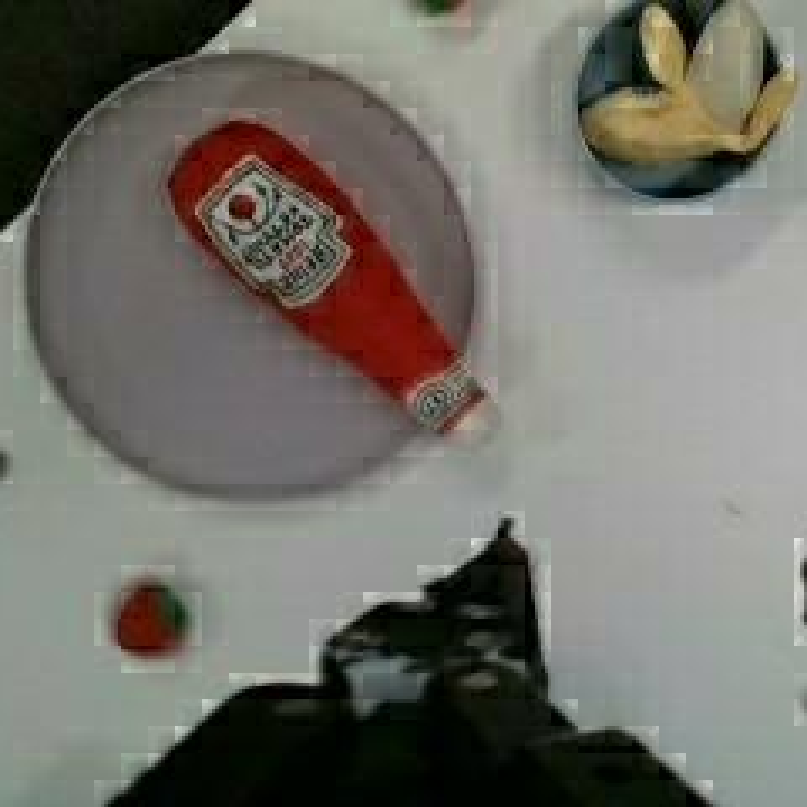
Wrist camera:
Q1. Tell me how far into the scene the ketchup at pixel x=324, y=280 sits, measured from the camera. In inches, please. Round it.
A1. Estimated at 21 in.

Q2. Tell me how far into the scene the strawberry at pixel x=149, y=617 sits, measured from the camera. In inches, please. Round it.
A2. Estimated at 23 in.

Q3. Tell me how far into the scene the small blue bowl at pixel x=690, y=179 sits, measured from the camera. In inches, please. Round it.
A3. Estimated at 23 in.

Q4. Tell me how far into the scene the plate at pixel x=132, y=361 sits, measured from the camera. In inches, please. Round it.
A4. Estimated at 23 in.

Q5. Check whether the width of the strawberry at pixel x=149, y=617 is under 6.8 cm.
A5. Yes

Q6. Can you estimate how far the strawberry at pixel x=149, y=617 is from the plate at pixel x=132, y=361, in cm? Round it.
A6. ~14 cm

